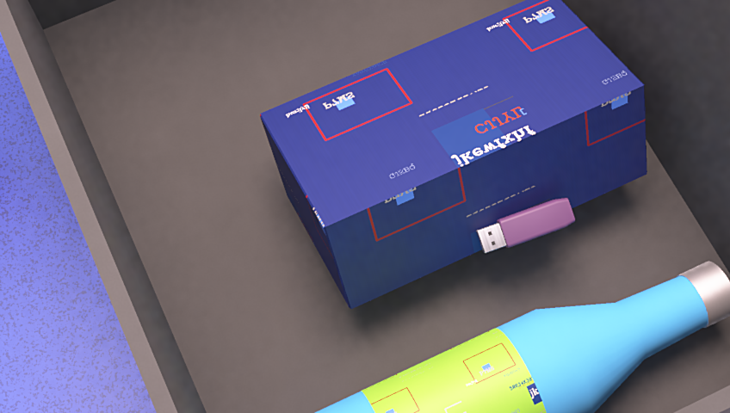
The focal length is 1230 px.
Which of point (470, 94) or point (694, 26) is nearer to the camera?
point (694, 26)

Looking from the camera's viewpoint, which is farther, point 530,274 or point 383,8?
point 383,8

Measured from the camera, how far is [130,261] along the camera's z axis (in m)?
0.561

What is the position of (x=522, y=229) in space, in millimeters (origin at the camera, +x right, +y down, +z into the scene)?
(80, 12, 624)

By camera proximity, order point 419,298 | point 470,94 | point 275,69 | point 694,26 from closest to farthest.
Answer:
point 694,26
point 470,94
point 419,298
point 275,69

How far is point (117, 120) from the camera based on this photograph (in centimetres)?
71.5

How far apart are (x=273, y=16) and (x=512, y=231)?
215mm

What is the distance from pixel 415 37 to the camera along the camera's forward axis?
731 millimetres

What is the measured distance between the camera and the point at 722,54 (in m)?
0.572

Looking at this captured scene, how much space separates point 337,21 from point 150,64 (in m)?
0.114

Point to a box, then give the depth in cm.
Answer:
[456, 143], 60.6 cm

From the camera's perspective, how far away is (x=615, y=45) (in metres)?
0.687

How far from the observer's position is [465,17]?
0.735 m

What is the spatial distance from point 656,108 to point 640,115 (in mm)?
52

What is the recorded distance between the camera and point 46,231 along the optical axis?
69.3 centimetres

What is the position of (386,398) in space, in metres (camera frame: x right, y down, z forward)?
(0.011, 0.092, 0.592)

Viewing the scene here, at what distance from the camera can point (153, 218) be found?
69.1cm

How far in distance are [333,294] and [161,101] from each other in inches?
6.18
